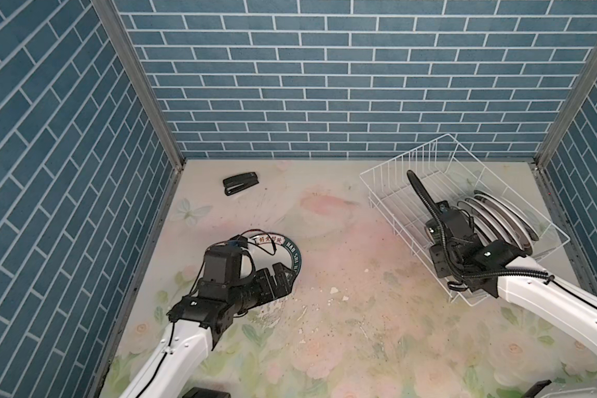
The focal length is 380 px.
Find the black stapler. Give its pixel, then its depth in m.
(234, 184), 1.135 m
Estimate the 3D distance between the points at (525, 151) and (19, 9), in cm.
131.2
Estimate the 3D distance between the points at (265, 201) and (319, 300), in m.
0.356
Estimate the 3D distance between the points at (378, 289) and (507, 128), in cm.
64.7
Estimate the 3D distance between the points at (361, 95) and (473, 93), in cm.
31.7
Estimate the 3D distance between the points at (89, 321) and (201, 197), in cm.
42.5
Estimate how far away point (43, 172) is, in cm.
71.0
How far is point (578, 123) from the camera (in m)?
1.102
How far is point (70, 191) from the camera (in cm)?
78.2
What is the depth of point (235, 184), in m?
1.135
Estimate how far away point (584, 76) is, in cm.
102.5
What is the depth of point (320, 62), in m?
1.003
